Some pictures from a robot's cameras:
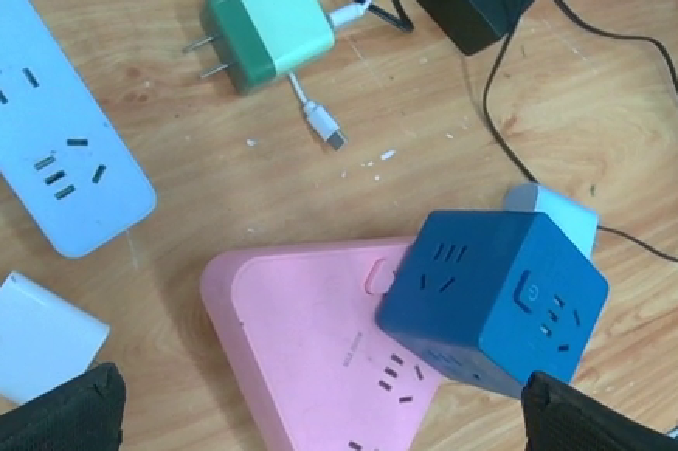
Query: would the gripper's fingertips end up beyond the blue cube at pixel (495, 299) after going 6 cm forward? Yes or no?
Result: no
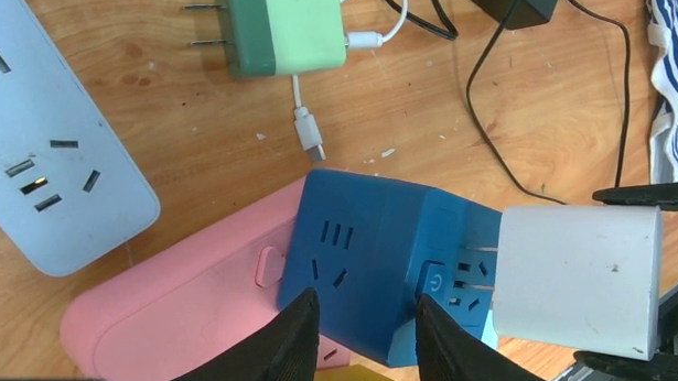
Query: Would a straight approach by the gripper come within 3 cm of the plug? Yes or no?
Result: yes
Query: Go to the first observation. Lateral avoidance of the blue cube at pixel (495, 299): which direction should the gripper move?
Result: left
